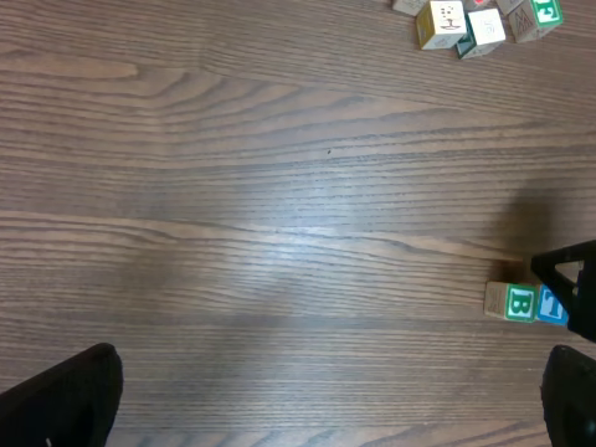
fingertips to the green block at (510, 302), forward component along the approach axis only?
20.7 cm
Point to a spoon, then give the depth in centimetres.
not in frame
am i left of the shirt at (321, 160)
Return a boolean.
no shirt in this image
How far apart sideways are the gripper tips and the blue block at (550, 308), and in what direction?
19.2 cm to the right
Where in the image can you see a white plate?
no white plate in this image
